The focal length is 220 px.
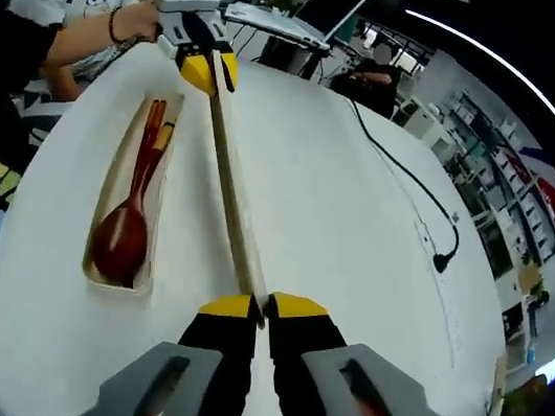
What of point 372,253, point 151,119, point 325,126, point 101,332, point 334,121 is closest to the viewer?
point 101,332

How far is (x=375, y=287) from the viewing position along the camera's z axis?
23.0 cm

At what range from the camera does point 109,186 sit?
0.518 ft

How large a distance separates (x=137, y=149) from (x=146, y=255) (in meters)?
0.119

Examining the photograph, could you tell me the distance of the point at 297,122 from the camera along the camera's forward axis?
0.362 meters

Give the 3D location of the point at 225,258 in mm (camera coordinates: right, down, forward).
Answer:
(-43, 43, 177)

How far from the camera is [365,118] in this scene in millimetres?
567

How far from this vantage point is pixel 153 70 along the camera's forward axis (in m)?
0.289

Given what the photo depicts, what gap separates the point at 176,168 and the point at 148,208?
0.055 metres

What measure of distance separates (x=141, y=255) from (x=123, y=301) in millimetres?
39

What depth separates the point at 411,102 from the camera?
104.56 inches

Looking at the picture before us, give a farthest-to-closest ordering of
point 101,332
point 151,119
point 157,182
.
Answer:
point 151,119, point 157,182, point 101,332

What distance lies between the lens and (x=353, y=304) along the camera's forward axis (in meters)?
0.205

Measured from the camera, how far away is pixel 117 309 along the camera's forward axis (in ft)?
0.373

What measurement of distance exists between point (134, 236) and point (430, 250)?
0.444m

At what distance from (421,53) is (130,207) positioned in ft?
20.233

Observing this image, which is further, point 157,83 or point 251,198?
point 157,83

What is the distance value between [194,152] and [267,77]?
33.0cm

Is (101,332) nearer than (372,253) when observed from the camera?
Yes

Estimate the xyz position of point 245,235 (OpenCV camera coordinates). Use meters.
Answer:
(-0.019, 0.017, 0.130)

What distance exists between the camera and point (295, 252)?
0.212m

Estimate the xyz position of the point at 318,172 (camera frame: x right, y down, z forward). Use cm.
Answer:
(5.8, -4.8, 30.2)

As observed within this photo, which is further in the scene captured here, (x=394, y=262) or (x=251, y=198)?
(x=394, y=262)
